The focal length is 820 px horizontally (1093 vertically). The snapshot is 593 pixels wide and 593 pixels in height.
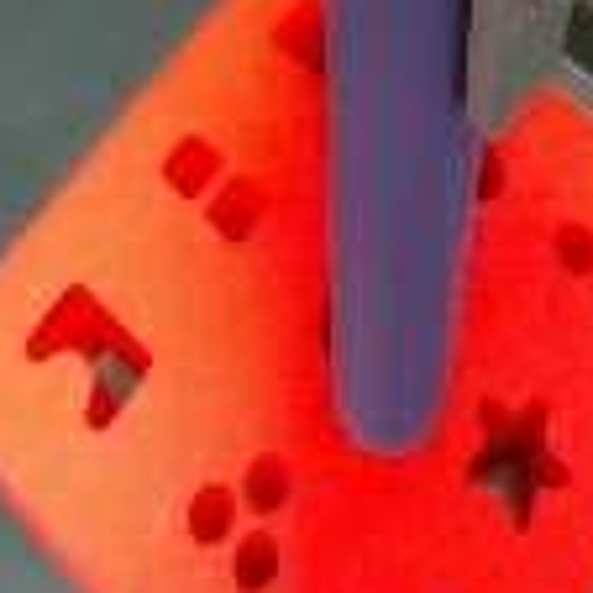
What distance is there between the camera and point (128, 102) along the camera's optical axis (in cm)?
40.9

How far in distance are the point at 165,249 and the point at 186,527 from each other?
3.18 inches

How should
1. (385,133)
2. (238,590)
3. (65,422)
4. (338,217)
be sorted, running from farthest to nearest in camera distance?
(65,422) > (238,590) > (338,217) > (385,133)

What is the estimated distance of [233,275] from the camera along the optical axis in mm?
321

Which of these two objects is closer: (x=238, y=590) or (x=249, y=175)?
(x=238, y=590)

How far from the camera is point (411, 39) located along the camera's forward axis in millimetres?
143

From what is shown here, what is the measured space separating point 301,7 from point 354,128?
0.21 metres

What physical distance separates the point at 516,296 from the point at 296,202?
9.1 cm

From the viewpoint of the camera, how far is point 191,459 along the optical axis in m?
0.30

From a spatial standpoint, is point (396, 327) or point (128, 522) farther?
point (128, 522)

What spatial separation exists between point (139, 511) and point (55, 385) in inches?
1.89

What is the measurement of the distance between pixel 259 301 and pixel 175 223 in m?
0.04

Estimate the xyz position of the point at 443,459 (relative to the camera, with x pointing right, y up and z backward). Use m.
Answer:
(0.053, -0.043, -0.295)

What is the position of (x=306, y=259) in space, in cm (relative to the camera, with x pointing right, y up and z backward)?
(0.5, 1.1, -32.2)

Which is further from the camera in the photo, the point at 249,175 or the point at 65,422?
the point at 249,175

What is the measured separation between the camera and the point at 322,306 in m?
0.32

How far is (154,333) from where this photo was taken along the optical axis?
1.033 ft

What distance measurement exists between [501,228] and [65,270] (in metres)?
0.17

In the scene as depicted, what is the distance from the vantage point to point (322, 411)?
0.30 m

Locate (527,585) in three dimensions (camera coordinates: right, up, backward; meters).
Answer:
(0.078, -0.073, -0.280)

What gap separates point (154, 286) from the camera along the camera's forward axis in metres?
0.32

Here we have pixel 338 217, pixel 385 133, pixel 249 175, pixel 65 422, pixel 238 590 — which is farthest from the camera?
pixel 249 175

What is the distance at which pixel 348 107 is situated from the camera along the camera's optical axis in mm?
163
